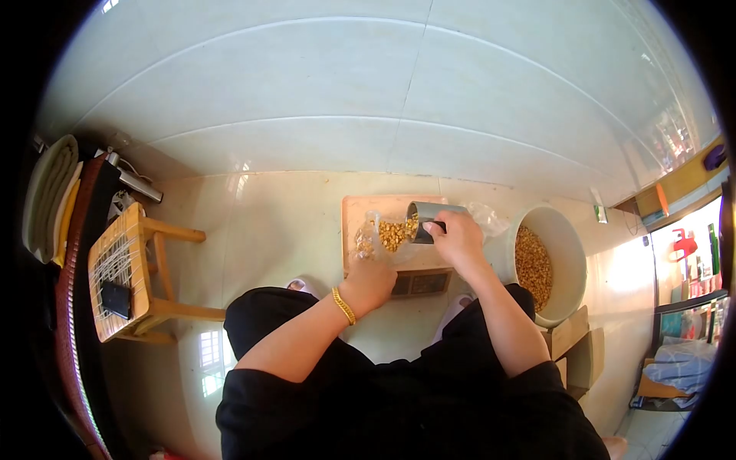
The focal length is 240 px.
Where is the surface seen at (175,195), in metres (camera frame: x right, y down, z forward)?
(-0.900, -0.182, 0.773)

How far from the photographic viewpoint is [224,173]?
81.3cm

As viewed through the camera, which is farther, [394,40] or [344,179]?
[344,179]

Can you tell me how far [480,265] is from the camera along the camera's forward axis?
329 mm

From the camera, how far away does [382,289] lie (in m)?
0.36

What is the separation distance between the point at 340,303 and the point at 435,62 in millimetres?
506

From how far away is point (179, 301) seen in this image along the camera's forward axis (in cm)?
64.5

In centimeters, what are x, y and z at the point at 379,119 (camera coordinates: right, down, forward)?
(1.0, -32.1, 59.5)

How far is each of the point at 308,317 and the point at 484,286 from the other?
0.824 ft

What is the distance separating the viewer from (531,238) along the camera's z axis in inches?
25.46

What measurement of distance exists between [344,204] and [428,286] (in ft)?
1.19

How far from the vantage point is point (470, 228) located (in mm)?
352

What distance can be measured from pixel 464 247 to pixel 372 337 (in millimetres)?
499

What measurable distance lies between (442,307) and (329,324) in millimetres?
554

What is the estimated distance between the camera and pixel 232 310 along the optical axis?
29.0cm

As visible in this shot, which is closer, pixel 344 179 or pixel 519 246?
pixel 519 246

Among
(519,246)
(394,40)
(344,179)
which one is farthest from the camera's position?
(344,179)

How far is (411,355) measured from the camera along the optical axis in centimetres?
69.0

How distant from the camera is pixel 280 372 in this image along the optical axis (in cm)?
22.9

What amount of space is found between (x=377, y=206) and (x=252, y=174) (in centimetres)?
52.4

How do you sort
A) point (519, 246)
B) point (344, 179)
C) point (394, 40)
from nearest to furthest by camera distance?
point (394, 40) → point (519, 246) → point (344, 179)

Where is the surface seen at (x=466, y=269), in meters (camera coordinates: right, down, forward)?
(0.134, 0.049, 0.329)
